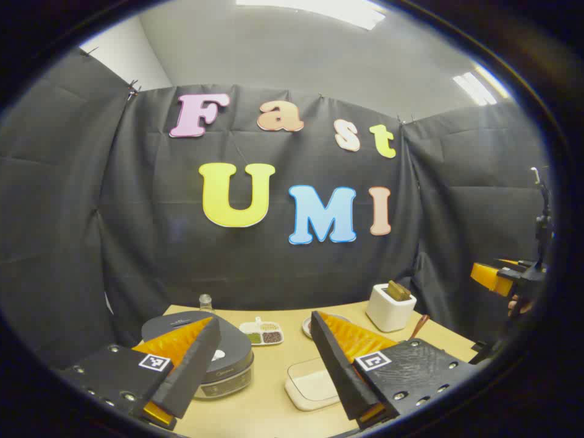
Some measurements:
Does the small bottle at (x=205, y=302) lie farther from the camera than point (x=252, y=280)?
=> No
Of the chopstick holder at (x=390, y=306) and the dark grey rice cooker at (x=232, y=359), which lies nearer to the camera?
=> The dark grey rice cooker
Compute the depth of point (x=168, y=205) in camera coordinates. Use millimeters.
=> ~789 mm
Estimate how far the dark grey rice cooker at (x=232, y=359) lies from the chopstick holder at (x=390, y=306) in the physical scene. Use millimeters.
=> ~617 mm
From the camera, how far is point (x=342, y=190) (millimeters)?
=> ~1041 mm
Find the distance between point (x=272, y=87) and the camera. Use millimeters.
=> ~989 mm
What's the range from the camera to point (x=213, y=145) (millimeters)?
=> ~859 mm
Depth to point (x=289, y=117), please. Use millimeters.
=> ~954 mm
